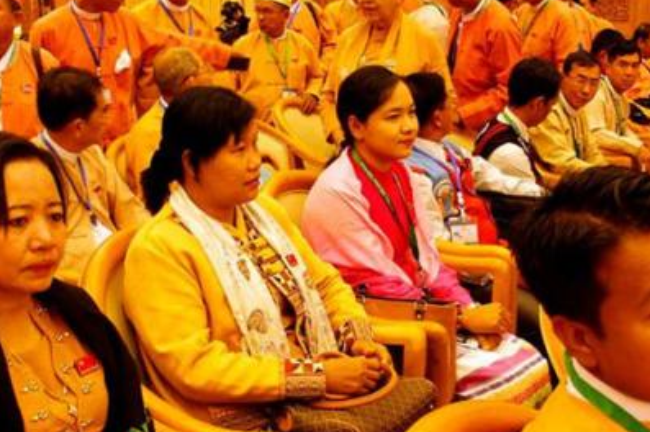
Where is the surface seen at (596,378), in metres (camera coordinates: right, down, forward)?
(0.33, 0.20, 1.16)

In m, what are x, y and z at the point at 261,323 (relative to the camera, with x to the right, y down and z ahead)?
(-0.14, 0.24, 2.14)

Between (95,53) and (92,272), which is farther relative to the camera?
(95,53)

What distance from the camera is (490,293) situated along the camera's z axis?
10.1 ft

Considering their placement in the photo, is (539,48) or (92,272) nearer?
(92,272)

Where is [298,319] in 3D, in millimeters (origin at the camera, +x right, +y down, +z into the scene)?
(-62, 248, 2285)

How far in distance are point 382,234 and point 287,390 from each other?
83 centimetres

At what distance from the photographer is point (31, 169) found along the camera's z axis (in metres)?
1.53

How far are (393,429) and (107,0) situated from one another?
3.08 m

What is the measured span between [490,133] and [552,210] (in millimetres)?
2705

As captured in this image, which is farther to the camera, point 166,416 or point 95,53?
point 95,53

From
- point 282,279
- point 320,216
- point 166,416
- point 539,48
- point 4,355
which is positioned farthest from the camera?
point 539,48

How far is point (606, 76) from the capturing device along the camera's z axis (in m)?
5.78

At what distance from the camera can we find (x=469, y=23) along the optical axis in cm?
496

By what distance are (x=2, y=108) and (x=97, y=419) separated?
2.82 meters

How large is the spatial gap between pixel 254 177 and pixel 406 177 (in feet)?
2.76

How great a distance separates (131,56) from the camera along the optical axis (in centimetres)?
466

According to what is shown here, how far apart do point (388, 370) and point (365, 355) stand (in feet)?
0.22

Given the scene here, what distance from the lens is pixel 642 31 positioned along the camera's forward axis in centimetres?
836

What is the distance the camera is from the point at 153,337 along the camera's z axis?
6.54 ft

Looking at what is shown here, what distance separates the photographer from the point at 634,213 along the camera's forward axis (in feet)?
3.67

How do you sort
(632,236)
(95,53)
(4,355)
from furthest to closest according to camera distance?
(95,53) → (4,355) → (632,236)

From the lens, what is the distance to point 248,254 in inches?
87.4
